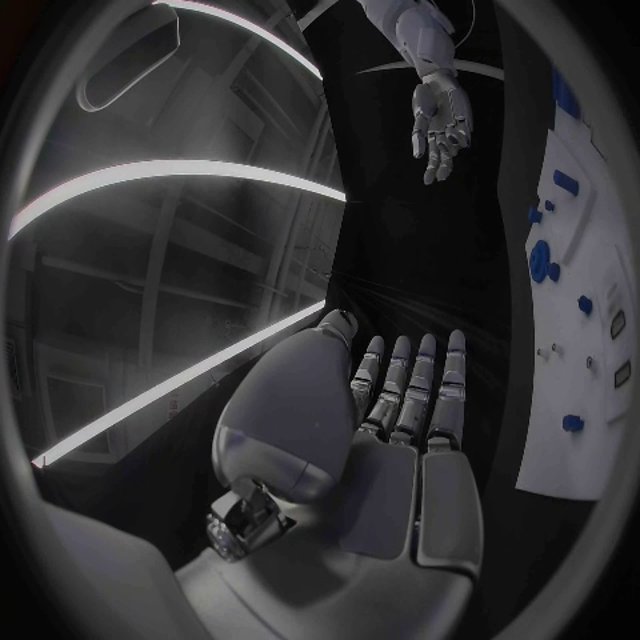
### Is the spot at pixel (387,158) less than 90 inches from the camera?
yes

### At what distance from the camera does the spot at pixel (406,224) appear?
42.9 inches

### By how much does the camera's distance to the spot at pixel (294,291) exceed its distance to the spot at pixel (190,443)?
80.7 inches

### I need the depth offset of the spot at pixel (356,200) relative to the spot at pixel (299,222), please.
-39.9 inches

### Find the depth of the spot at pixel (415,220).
41.2 inches

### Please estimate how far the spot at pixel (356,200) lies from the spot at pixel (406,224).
18.0 inches

